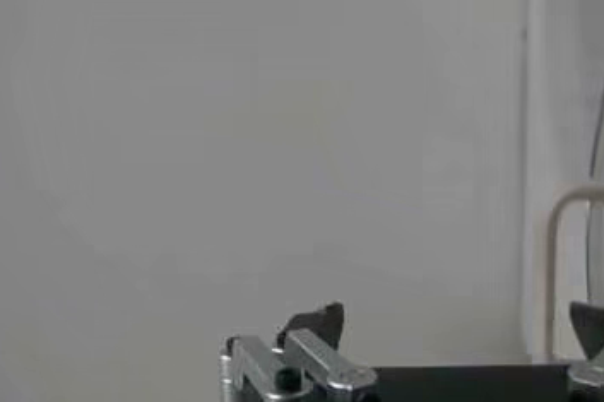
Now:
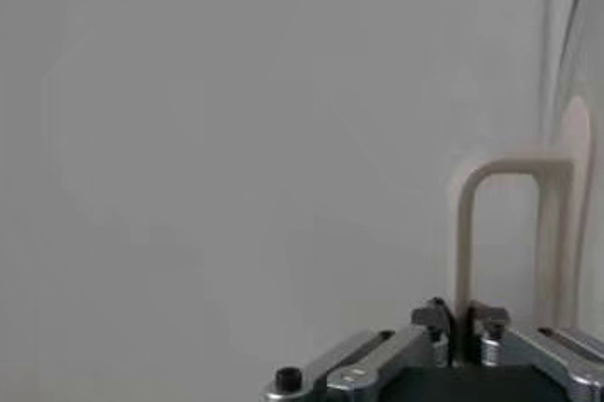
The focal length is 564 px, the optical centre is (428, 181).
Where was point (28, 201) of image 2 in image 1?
[53, 261]
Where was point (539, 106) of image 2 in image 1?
[520, 167]
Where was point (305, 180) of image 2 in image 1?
[309, 237]
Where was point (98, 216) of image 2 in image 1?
[117, 274]
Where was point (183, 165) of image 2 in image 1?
[198, 226]
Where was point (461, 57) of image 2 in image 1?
[448, 124]
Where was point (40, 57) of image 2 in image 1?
[70, 131]
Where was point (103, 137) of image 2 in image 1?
[125, 202]
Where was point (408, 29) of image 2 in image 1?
[400, 101]
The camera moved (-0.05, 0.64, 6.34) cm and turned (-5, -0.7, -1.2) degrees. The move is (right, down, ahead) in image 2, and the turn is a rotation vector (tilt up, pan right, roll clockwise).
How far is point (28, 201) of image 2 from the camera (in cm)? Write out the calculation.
Same point in image 1: (53, 261)
Lens distortion: small
Without the rotation = (53, 261) rotated by (5, 0.7, 1.2) degrees = (65, 203)
Parallax in x = 65 - 28 = 37 px
Pixels from centre = 65 - 428 = -363 px
Depth = (focal length * move right - pixels from centre * move ahead) / parallax = (564 * (-0.05) - (-363) * 6.34) / 37 = (-28.2 - (-2301.42)) / 37 = 2273.22 / 37 = 61.4 cm
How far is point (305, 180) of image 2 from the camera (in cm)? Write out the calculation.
Same point in image 1: (309, 237)
Lens distortion: small
Without the rotation = (309, 237) rotated by (5, 0.7, 1.2) degrees = (316, 185)
Parallax in x = 316 - 305 = 11 px
Pixels from centre = 316 - 428 = -112 px
Depth = (focal length * move right - pixels from centre * move ahead) / parallax = (564 * (-0.05) - (-112) * 6.34) / 11 = (-28.2 - (-710.08)) / 11 = 681.88 / 11 = 62.0 cm
